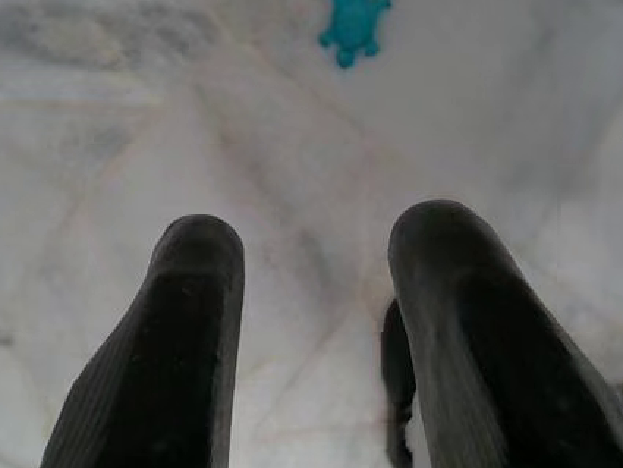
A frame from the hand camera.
Operator: quick check: the small blue turtle-shaped toy near (x=354, y=21) or the spot at (x=449, y=250) closer to cam?
Robot: spot at (x=449, y=250)
Operator: How long would a straight line from the pale marble floor near (x=27, y=52) to the small blue turtle-shaped toy near (x=354, y=21) be? [inches]
Robot: 14.8
Operator: Guess how far the pale marble floor near (x=27, y=52) is from the lens. [inches]
Robot: 26.3
Operator: distance from camera to the spot at (x=327, y=5)? [inches]
Robot: 26.0
